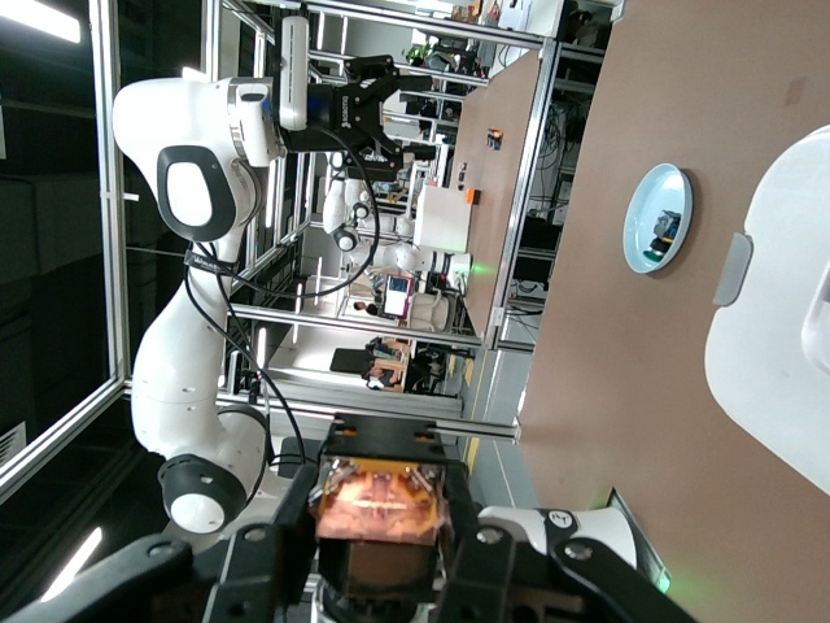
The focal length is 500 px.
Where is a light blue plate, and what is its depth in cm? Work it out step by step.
Position in the image: (664, 188)
Endpoints: (642, 272), (673, 165)
Size in the image = √((673 - 642)² + (272 - 165)²) = 111 px
Actual size ≈ 18.2 cm
Distance from the camera = focal length × actual size / size in the image = 500 × 18.2 / 111 = 82.0 cm
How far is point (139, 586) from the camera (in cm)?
9.9
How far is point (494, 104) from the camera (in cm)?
269.5
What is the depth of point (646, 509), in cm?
78.3
